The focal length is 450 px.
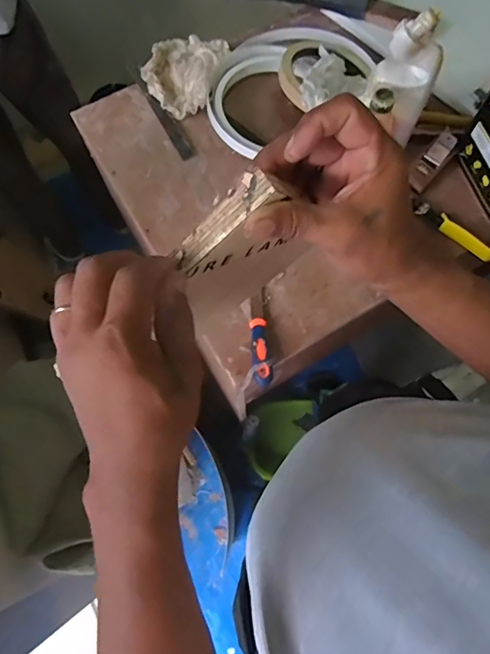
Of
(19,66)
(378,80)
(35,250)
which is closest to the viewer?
(378,80)

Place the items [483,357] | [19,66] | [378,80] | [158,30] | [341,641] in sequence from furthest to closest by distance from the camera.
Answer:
[158,30] > [19,66] > [378,80] > [483,357] > [341,641]

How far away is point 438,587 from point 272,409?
1157 millimetres

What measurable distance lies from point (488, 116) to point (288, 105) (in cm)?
33.6

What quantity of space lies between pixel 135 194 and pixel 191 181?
98 millimetres

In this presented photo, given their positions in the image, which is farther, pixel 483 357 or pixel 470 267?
pixel 470 267

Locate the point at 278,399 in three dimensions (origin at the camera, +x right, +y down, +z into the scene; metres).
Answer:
(0.103, 0.223, 1.393)

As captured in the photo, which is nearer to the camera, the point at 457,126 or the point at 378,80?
the point at 378,80

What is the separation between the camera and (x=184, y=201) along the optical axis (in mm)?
783

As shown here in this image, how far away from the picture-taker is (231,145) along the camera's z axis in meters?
0.790

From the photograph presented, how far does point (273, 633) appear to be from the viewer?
32.6 cm

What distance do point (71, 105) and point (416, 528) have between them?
1.240 metres

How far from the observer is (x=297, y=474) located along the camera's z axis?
367mm

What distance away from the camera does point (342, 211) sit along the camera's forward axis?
0.278m

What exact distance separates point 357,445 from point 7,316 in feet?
3.579

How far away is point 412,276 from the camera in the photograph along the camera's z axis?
0.306 metres

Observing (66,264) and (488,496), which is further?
(66,264)

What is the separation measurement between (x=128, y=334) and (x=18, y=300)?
1137 mm

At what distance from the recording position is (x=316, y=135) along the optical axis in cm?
26.2

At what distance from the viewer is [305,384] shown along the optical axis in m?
1.435

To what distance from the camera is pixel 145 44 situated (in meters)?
1.914

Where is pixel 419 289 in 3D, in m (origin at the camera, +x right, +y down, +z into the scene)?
(0.120, -0.026, 0.312)

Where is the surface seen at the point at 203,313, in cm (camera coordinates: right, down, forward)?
(-6.6, -2.2, 72.4)
